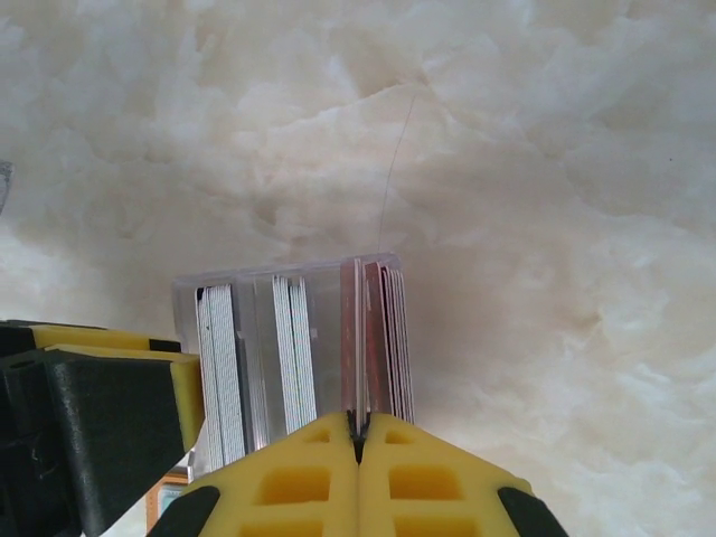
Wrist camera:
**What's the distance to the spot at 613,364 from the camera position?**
18 centimetres

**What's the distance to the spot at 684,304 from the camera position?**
18 centimetres

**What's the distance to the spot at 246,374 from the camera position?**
16 centimetres

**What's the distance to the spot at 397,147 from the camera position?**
20 centimetres

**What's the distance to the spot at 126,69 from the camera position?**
24 centimetres

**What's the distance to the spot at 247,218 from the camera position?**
22 centimetres

